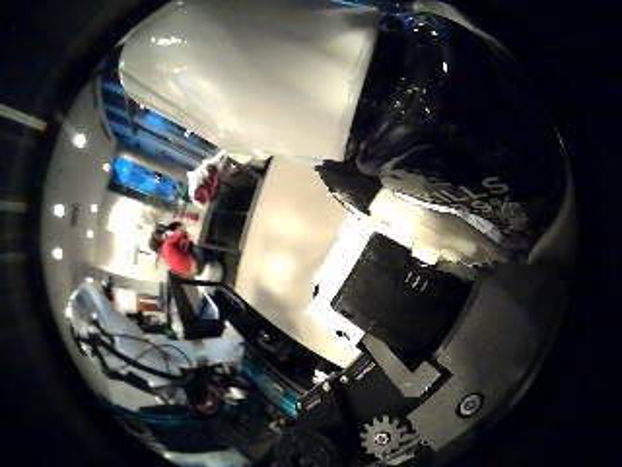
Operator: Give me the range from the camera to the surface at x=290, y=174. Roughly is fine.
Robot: Roughly 57 centimeters from the viewpoint.
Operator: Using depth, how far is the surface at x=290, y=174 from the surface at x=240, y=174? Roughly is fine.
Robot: Roughly 230 centimeters in a straight line.
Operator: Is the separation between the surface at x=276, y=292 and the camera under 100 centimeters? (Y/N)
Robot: Y
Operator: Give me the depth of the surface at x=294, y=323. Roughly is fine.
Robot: About 38 centimeters from the camera.
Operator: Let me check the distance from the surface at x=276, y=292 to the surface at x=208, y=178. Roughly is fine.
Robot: Approximately 148 centimeters.
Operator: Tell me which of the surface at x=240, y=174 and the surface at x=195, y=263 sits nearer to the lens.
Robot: The surface at x=195, y=263 is nearer.
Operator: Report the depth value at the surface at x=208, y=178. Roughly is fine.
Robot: It's roughly 130 centimeters from the lens.
